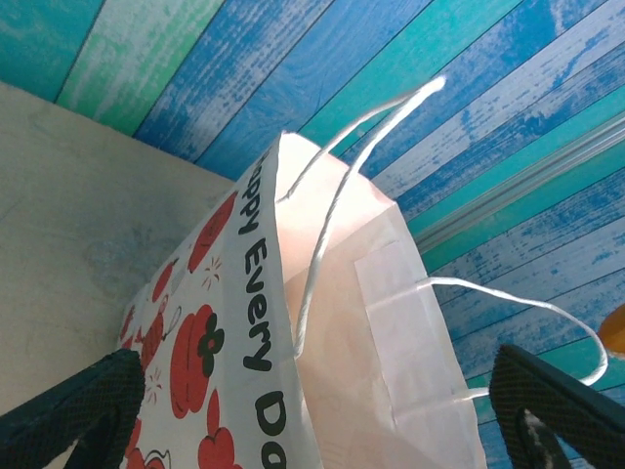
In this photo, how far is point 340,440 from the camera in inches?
10.23

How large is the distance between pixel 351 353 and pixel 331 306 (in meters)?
0.041

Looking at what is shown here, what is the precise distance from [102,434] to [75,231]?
361mm

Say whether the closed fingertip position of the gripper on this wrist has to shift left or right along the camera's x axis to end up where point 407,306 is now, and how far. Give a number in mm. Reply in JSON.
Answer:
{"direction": "right", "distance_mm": 64}

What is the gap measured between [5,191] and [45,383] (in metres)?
0.183

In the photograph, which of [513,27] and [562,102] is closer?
[513,27]

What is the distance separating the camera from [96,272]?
0.376 metres

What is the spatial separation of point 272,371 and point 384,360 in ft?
0.435

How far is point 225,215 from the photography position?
0.235 metres

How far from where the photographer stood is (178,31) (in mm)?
427

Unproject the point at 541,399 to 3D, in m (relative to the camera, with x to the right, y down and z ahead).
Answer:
(0.045, 0.032, 0.074)

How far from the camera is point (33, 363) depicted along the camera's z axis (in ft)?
0.990

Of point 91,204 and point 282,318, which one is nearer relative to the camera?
point 282,318

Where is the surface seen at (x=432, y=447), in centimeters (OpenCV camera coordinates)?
(6.9, 12.3, 22.0)

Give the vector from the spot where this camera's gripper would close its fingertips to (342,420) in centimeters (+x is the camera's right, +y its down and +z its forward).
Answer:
(1.9, 9.6, 16.9)

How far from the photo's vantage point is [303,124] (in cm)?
57.2

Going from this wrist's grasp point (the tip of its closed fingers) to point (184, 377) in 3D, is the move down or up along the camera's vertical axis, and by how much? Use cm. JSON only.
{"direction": "down", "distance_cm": 4.3}

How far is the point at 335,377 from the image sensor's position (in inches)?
11.01

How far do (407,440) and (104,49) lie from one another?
48.4 centimetres

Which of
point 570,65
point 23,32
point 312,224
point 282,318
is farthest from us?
point 570,65

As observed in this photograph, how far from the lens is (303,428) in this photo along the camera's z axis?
0.131m

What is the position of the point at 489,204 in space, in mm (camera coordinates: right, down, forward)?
(377, -65, 815)

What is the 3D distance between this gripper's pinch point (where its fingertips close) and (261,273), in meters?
0.086

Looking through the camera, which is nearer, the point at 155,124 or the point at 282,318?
the point at 282,318

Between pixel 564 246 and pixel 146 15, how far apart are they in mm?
765

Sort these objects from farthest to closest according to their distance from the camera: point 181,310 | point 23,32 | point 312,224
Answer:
point 23,32, point 312,224, point 181,310

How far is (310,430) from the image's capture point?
131 mm
